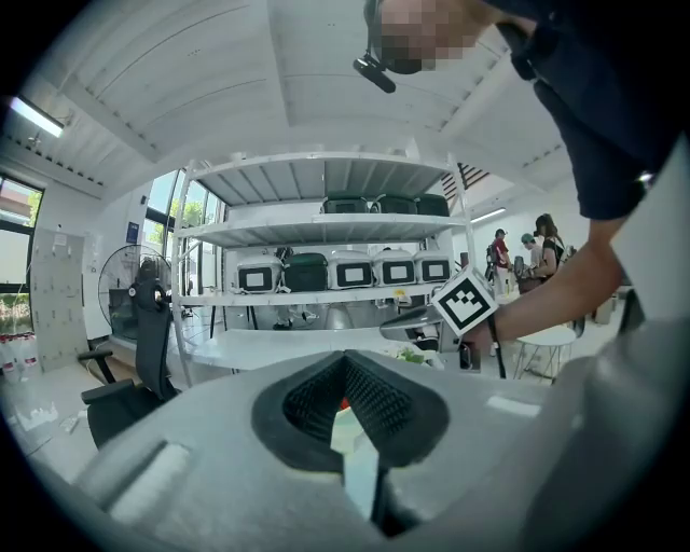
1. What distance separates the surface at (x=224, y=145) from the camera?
Roughly 51.5 inches from the viewpoint.
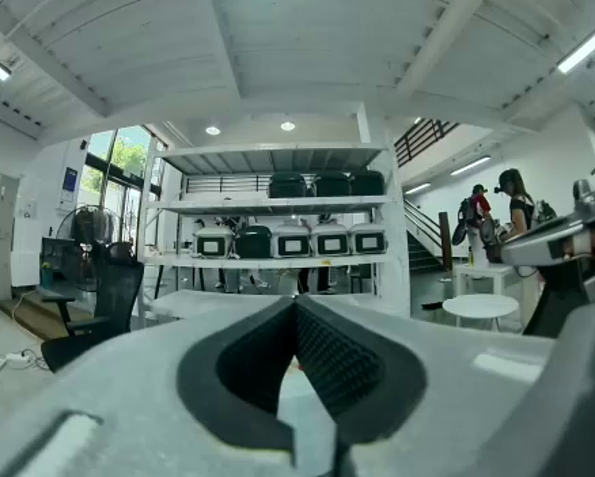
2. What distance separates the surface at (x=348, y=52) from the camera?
Roughly 56.3 inches from the viewpoint.
